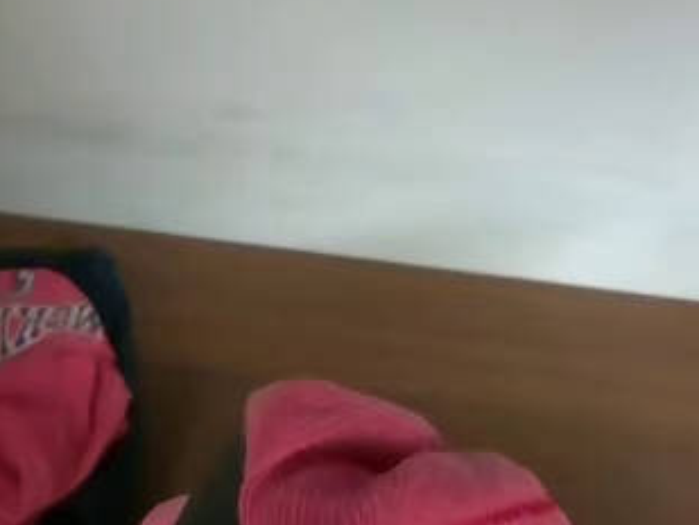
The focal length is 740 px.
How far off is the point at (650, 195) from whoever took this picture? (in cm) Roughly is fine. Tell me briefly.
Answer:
The point at (650, 195) has a depth from the camera of 69 cm.
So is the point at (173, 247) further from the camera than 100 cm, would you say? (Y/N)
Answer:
N.
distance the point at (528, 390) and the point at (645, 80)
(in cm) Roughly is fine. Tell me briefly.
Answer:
Going straight from the point at (528, 390) to the point at (645, 80) covers 29 cm.
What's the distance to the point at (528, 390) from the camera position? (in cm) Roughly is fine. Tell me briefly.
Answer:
Seen from the camera, the point at (528, 390) lies at a depth of 70 cm.
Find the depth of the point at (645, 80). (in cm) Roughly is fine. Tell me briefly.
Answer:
The point at (645, 80) has a depth from the camera of 60 cm.
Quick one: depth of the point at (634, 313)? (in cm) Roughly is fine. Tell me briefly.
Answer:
The distance between the lens and the point at (634, 313) is 79 cm.
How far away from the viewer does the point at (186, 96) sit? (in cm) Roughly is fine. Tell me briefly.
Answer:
The point at (186, 96) appears at a camera distance of 62 cm.
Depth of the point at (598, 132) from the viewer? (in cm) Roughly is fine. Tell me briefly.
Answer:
Measured from the camera, the point at (598, 132) is 64 cm away.
